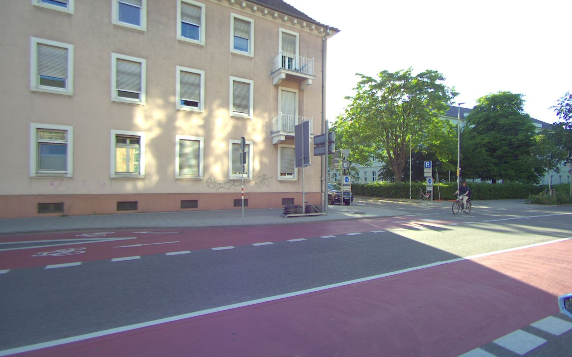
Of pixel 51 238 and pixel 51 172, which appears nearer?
pixel 51 238

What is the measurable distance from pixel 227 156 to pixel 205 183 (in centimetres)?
185

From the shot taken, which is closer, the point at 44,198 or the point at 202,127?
the point at 44,198

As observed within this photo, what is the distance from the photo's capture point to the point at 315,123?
62.6 feet

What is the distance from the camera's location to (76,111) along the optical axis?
12771 millimetres

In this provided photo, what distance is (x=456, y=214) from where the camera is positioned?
1359cm

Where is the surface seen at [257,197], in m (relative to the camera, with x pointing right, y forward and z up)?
(-1.79, 17.02, -0.92)

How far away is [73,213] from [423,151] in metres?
36.8

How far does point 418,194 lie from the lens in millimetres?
28725

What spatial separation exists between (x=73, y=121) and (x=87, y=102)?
1.01 meters

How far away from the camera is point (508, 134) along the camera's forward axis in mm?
35853

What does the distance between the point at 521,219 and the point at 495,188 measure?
22354 mm

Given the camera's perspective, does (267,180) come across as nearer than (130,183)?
No

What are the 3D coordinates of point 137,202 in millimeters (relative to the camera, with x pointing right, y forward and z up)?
(-7160, 13955, -987)

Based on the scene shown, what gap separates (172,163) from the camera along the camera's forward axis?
14767 millimetres

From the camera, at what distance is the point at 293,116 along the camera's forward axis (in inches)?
722

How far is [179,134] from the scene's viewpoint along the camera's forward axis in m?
14.9

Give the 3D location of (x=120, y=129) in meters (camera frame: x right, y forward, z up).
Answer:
(-7.77, 13.61, 2.28)

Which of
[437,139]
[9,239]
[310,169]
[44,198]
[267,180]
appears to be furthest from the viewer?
[437,139]

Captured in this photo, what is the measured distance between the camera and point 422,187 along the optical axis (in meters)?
28.6

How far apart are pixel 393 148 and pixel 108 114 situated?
28.0 metres

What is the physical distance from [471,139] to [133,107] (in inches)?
1583

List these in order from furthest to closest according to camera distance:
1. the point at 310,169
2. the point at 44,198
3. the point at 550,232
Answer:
the point at 310,169 → the point at 44,198 → the point at 550,232
